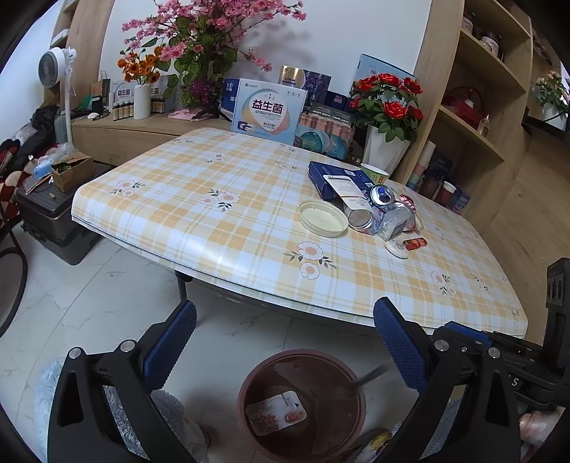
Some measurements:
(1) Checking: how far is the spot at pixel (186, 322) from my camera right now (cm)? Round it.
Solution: 9 cm
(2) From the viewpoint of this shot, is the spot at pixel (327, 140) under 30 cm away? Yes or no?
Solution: No
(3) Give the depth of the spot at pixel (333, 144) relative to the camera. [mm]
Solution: 710 mm
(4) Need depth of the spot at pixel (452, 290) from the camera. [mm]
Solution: 325 mm
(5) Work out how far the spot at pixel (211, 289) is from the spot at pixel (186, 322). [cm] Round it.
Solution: 75 cm
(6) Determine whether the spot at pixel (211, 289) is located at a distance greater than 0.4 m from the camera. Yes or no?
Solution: Yes
